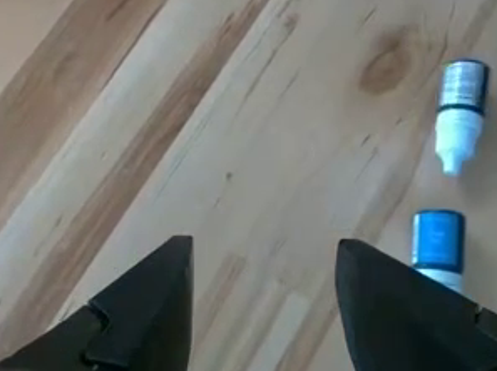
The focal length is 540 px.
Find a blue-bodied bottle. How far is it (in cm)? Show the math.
Position in the image: (440, 234)
Edges: (412, 251), (464, 251)
Apparent size = 464 - 412 = 52 px
True size: about 1.9 cm
Depth = focal length * true size / apparent size = 540 * 1.9 / 52 = 19.7 cm
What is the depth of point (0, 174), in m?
0.250
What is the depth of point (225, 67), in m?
0.257
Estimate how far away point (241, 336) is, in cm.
22.0
